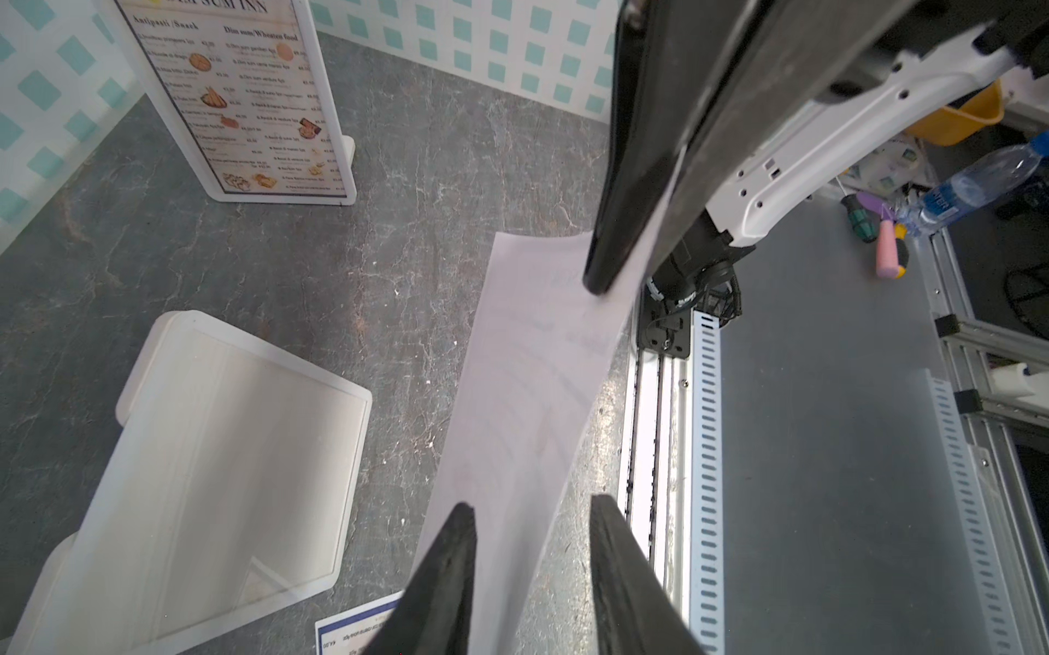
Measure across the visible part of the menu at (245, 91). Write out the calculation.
True size ≈ 14.8 cm
Edges: (179, 116), (310, 68)
Apparent size = √((310 − 179)² + (116 − 68)²) = 140 px
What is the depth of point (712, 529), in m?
0.415
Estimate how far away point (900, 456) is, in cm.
49.0
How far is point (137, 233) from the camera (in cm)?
42.0
